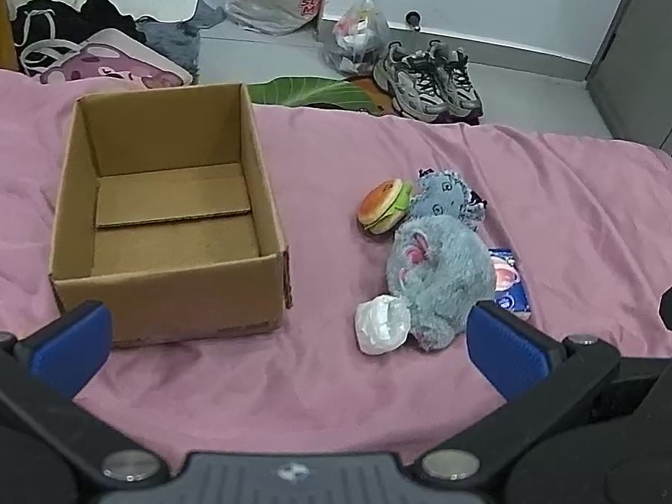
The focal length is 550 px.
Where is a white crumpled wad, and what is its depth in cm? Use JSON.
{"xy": [382, 324], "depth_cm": 38.8}
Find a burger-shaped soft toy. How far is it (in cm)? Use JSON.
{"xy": [384, 205], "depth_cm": 48.0}
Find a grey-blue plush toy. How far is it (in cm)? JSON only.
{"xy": [439, 264], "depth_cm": 39.8}
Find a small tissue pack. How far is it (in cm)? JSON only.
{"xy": [509, 282], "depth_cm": 44.8}
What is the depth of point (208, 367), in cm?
38.5
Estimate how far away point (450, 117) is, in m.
1.34
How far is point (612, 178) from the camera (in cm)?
57.4
